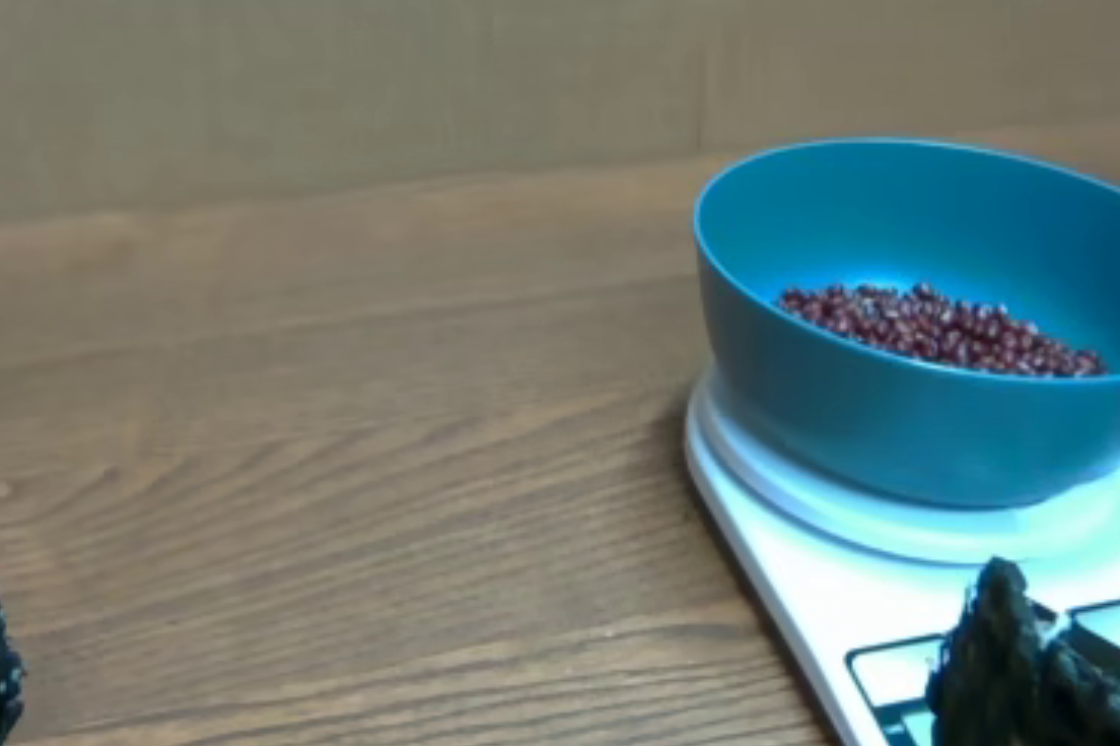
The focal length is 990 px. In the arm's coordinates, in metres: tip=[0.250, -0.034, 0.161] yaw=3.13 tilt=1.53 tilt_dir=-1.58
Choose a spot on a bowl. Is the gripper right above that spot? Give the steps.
Bowl: pixel (896, 211)
Spot straight below the gripper: below the picture
Error right in the picture ≈ 0.162 m
Error up in the picture ≈ 0.300 m
Picture right, in the arm's axes = (cos(yaw), sin(yaw)) = (cos(3.13), sin(3.13)) = (-1.000, 0.012)
Picture up, in the arm's axes = (-sin(yaw), cos(yaw)) = (-0.012, -1.000)
Move = error right × picture right + error up × picture up = 0.162 × (-1.000, 0.012) + 0.300 × (-0.012, -1.000) = (-0.166, -0.298) m
Goal = tip + move = (0.250, -0.034) + (-0.166, -0.298) = (0.084, -0.332) m
Length of the move = √((-0.166)² + (-0.298)²) = 0.341 m
Lined up (within 0.02 m)? 0.341 ≥ 0.02, so no
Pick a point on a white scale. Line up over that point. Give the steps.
White scale: pixel (862, 561)
Spot straight below the gripper: below the picture
Error right in the picture ≈ 0.116 m
Error up in the picture ≈ 0.164 m
Picture right, in the arm's axes = (cos(yaw), sin(yaw)) = (cos(3.13), sin(3.13)) = (-1.000, 0.012)
Picture up, in the arm's axes = (-sin(yaw), cos(yaw)) = (-0.012, -1.000)
Move = error right × picture right + error up × picture up = 0.116 × (-1.000, 0.012) + 0.164 × (-0.012, -1.000) = (-0.118, -0.163) m
Goal = tip + move = (0.250, -0.034) + (-0.118, -0.163) = (0.132, -0.197) m
Length of the move = √((-0.118)² + (-0.163)²) = 0.201 m
Lined up to begin with (within 0.02 m)? 0.201 ≥ 0.02, so no
